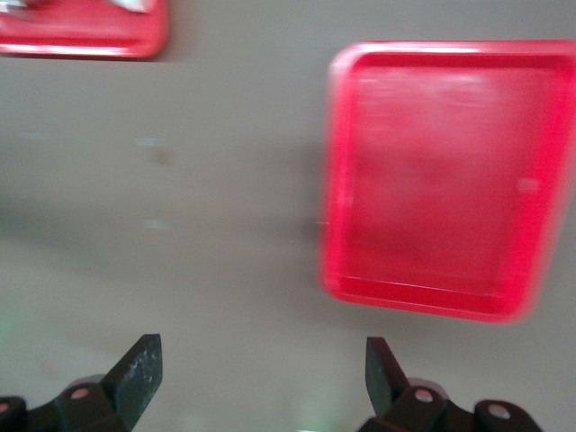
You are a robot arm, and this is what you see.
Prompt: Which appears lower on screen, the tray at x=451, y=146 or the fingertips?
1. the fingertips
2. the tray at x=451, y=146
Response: 1

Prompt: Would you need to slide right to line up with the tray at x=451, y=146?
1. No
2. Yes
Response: 2

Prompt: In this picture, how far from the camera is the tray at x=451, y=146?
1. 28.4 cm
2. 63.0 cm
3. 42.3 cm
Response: 3

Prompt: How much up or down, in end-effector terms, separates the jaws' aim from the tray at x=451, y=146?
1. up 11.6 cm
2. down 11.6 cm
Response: 1

